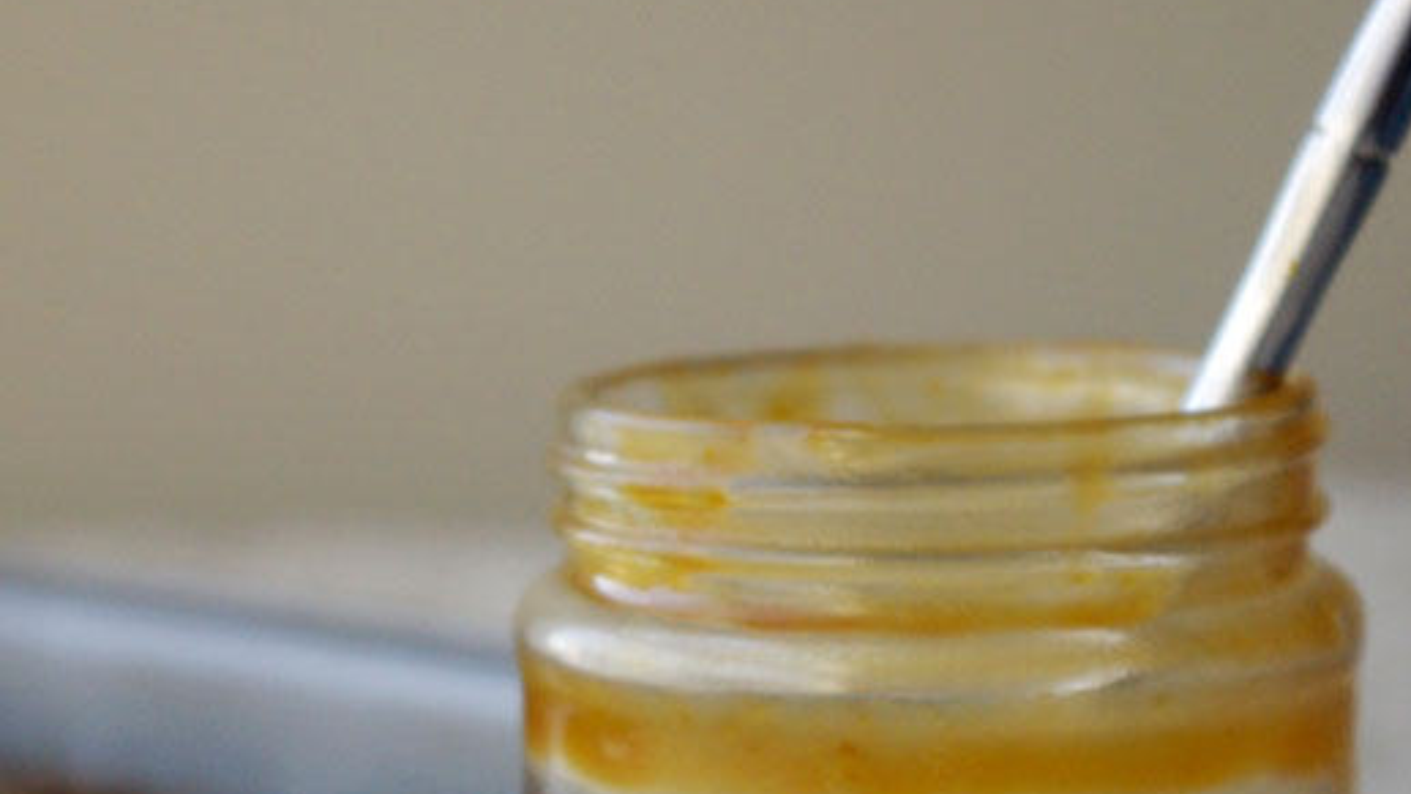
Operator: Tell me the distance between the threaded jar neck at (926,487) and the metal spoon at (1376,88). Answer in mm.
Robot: 53mm.
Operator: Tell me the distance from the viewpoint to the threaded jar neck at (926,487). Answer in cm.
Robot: 40.9cm.
